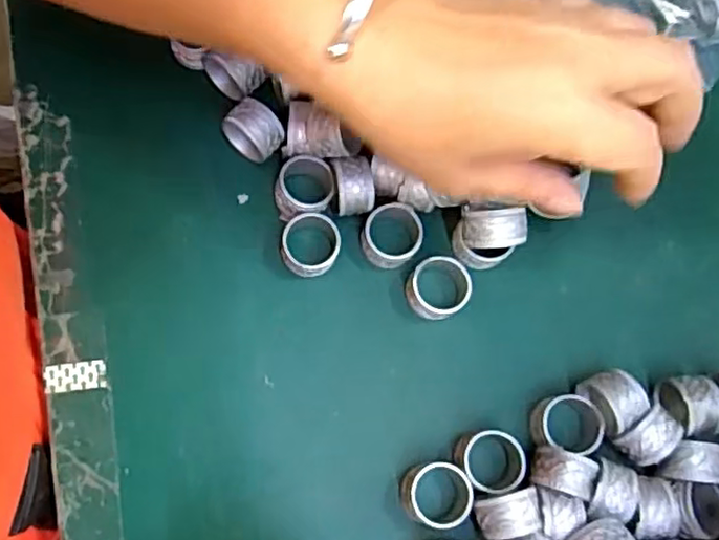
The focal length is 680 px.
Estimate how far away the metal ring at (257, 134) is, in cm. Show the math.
Endpoints: (231, 108), (276, 152)
Real span ≈ 3.1 cm
Span in the image = √((276 − 231)² + (152 − 108)²) = 63 px
Distance from the camera = focal length × real span ÷ span in the image = 680 × 3.1 ÷ 63 = 33.5 cm
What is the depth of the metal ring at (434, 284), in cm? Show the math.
Endpoints: (404, 288), (472, 288)
Real span ≈ 3.2 cm
Span in the image = 472 − 404 = 68 px
Distance from the camera = focal length × real span ÷ span in the image = 680 × 3.2 ÷ 68 = 32.0 cm
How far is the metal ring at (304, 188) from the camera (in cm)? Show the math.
Endpoints: (304, 155), (304, 216)
Real span ≈ 2.9 cm
Span in the image = 216 − 155 = 61 px
Distance from the camera = focal length × real span ÷ span in the image = 680 × 2.9 ÷ 61 = 32.3 cm
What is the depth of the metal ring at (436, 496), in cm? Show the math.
Endpoints: (400, 496), (473, 496)
Real span ≈ 3.2 cm
Span in the image = 473 − 400 = 73 px
Distance from the camera = focal length × real span ÷ span in the image = 680 × 3.2 ÷ 73 = 29.8 cm
